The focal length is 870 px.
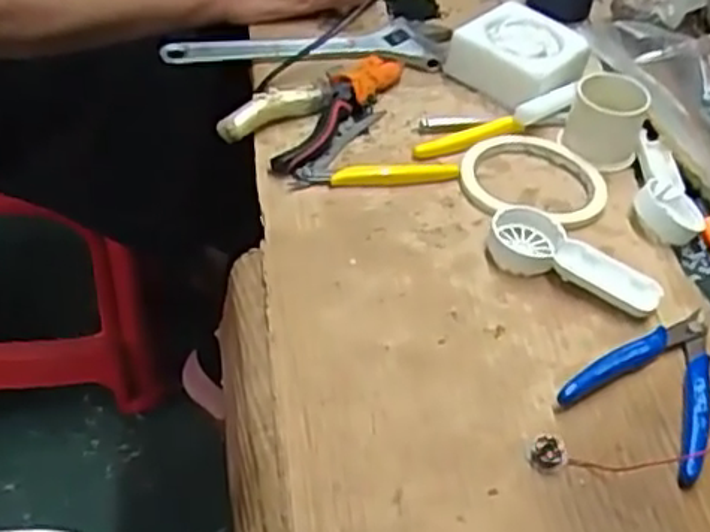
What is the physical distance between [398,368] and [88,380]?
0.777 m

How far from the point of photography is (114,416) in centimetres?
124.9

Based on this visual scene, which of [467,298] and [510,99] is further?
[510,99]

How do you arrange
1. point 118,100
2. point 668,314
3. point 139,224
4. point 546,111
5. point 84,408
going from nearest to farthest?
1. point 668,314
2. point 546,111
3. point 118,100
4. point 139,224
5. point 84,408

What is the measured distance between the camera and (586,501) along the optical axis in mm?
452

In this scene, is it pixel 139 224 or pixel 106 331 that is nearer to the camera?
pixel 139 224

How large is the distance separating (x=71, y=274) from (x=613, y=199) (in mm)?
925

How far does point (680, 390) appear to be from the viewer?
507 millimetres

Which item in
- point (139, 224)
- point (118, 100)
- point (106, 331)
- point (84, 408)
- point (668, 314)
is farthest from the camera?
point (84, 408)

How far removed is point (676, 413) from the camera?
500 mm

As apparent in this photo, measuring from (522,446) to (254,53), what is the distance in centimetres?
37.7

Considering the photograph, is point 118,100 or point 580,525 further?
point 118,100

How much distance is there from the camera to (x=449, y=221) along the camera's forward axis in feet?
1.931

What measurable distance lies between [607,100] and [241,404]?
0.335 meters

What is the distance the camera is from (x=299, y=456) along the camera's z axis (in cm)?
45.4

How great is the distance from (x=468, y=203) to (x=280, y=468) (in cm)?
23.8

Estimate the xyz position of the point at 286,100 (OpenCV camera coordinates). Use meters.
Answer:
(-0.050, -0.119, 0.631)

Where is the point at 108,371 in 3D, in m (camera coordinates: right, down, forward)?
(-0.330, 0.141, 1.162)

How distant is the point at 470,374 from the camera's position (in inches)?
19.82

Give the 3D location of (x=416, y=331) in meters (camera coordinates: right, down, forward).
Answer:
(0.036, 0.039, 0.521)

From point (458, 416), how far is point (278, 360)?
0.106m

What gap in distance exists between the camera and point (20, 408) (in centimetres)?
123.7

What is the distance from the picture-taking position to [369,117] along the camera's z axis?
653mm
